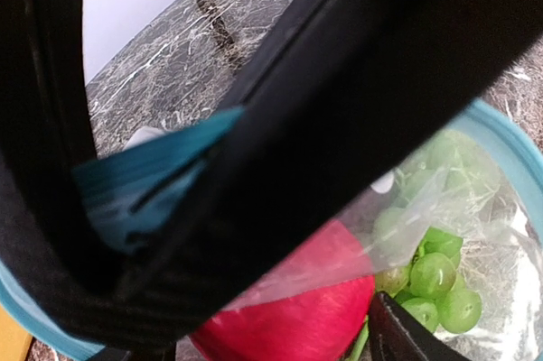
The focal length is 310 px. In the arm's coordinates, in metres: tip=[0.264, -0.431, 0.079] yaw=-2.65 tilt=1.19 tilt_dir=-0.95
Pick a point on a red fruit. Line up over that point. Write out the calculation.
Red fruit: at (311, 326)
Going straight down, the gripper lands at: (273, 310)
Offset right in the image ≈ 0.014 m
Offset up in the image ≈ -0.008 m
Image right, in the arm's axes = (cos(yaw), sin(yaw)) = (cos(-2.65), sin(-2.65)) = (-0.882, -0.472)
Image up, in the arm's axes = (-sin(yaw), cos(yaw)) = (0.472, -0.882)
Move = offset right × image right + offset up × image up = 0.014 × (-0.882, -0.472) + (-0.008) × (0.472, -0.882) = (-0.016, 0.000) m
New position = tip + move = (0.264, -0.431) + (-0.016, 0.000) = (0.248, -0.431) m
Distance to move = √((-0.016)² + 0.000²) = 0.016 m
Lined up before moving (within 0.02 m)? 0.016 < 0.02, so yes
